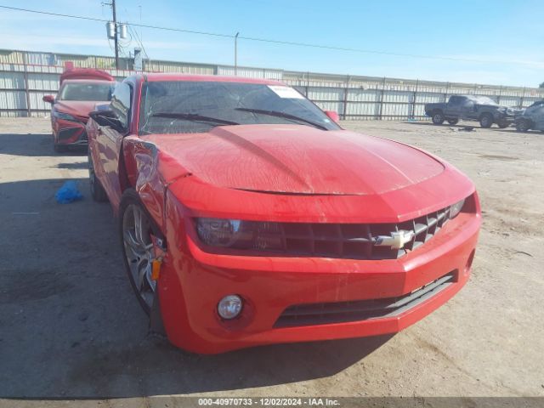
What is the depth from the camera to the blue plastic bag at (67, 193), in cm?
538.7
